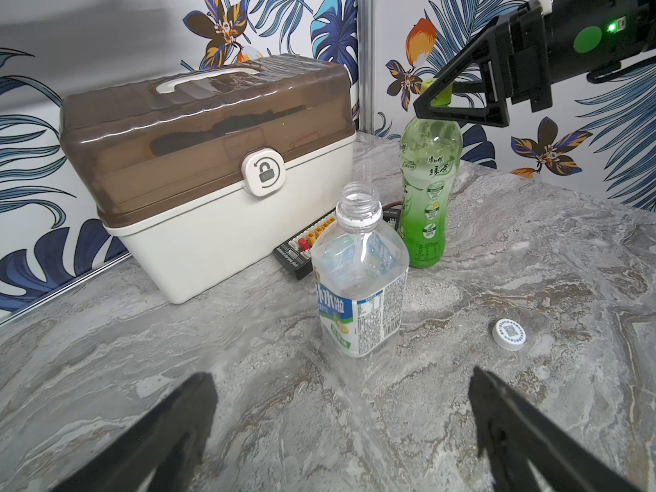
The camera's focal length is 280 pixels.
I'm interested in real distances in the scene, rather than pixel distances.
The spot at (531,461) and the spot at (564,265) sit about 16.1 inches from each other.
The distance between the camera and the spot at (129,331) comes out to 14.0 inches.
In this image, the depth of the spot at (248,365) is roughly 12.2 inches.
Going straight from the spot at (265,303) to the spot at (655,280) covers 19.9 inches.
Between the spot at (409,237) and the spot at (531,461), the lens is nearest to the spot at (531,461).
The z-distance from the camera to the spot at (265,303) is 14.4 inches.
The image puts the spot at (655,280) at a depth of 13.1 inches.
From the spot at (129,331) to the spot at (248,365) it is 6.4 inches.
